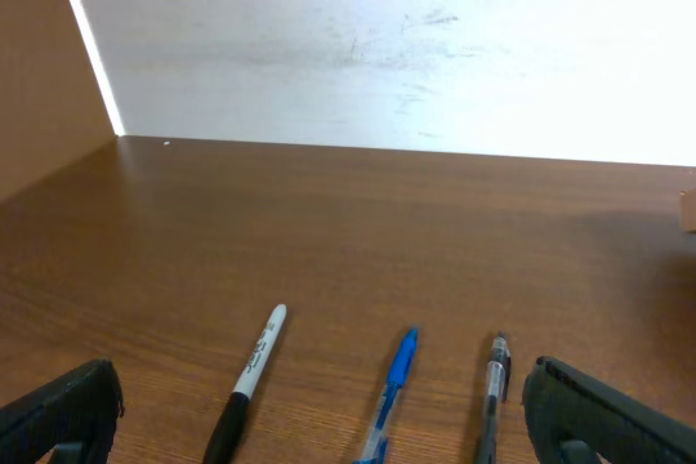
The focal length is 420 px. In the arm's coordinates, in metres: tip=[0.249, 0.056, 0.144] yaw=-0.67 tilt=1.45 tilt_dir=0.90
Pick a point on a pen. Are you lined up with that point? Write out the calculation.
Pen: pixel (223, 440)
Going straight down, the gripper lands: below the image
Error right in the image ≈ -0.066 m
Error up in the image ≈ 0.075 m
Image right, in the arm's axes = (cos(yaw), sin(yaw)) = (cos(-0.67), sin(-0.67)) = (0.784, -0.621)
Image up, in the arm's axes = (-sin(yaw), cos(yaw)) = (0.621, 0.784)
Move = error right · image right + error up · image up = -0.066 · (0.784, -0.621) + 0.075 · (0.621, 0.784) = (-0.005, 0.100) m
New position = tip + move = (0.249, 0.056) + (-0.005, 0.100) = (0.244, 0.156) m
Length of the move = √((-0.005)² + 0.100²) = 0.100 m
Lined up (within 0.02 m)? 0.100 ≥ 0.02, so no
